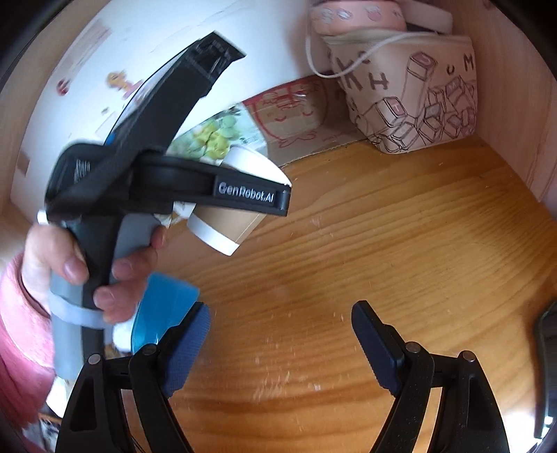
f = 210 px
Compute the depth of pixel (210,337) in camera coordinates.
21.1 centimetres.
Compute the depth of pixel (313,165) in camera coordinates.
28.8 centimetres.
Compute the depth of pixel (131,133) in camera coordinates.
6.1 centimetres.
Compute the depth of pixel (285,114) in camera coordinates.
31.8 centimetres.
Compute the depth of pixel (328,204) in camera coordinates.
24.2 centimetres.
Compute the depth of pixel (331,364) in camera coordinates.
15.4 centimetres.
